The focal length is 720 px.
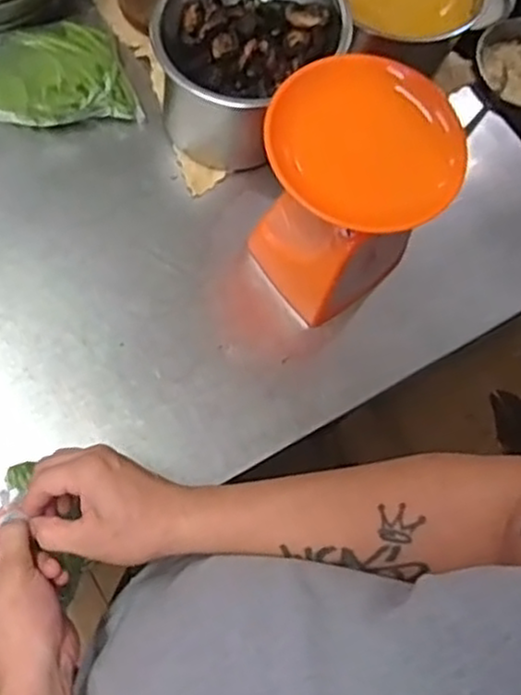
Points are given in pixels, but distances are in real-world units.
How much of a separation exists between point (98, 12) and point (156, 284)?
32.5cm

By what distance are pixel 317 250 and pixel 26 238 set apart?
0.925ft

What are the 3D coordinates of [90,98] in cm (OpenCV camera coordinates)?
(-17.4, -24.8, 71.6)

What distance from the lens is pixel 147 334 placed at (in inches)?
26.78

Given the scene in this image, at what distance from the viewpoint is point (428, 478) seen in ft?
1.529

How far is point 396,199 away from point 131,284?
26.3cm

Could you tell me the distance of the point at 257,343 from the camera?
0.704 meters

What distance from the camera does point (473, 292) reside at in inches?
29.62

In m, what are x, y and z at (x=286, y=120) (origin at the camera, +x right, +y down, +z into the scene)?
(0.015, -0.175, 0.581)

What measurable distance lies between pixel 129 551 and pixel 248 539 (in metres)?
0.083

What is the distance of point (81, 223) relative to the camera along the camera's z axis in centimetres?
70.1

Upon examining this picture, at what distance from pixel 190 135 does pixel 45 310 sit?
0.760 feet

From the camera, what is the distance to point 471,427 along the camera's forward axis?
5.222 ft

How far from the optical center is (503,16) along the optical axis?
88.5 cm

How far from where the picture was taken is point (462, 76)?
0.845 metres

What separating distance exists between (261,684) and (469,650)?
0.101 metres

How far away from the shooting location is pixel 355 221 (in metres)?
0.567

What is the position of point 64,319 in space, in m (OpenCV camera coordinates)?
(-0.191, -0.026, 0.670)
